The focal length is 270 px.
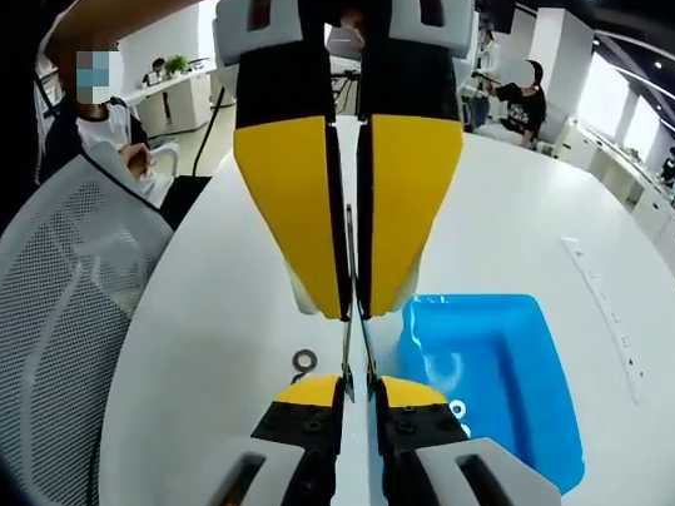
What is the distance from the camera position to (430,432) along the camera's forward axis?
0.204ft

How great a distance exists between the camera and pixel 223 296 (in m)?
0.234

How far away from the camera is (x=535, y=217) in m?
0.356

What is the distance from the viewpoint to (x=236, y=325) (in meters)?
0.214

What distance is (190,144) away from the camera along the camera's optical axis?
2.340 m

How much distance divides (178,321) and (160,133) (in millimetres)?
3697

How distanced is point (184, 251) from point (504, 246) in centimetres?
39.7

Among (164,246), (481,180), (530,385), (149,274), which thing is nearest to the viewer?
(530,385)

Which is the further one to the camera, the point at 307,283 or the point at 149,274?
the point at 149,274

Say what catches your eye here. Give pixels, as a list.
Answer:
- mesh office chair (48, 330)

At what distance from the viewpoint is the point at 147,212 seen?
0.836ft

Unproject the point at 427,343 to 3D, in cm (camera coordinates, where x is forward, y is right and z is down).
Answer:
(20.2, 7.4, 7.6)

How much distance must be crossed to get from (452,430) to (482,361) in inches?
6.35

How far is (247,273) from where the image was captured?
25.5 cm

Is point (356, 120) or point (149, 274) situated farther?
point (356, 120)

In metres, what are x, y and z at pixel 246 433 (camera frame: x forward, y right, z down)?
(0.149, -0.069, 0.128)

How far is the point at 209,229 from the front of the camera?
0.985 feet
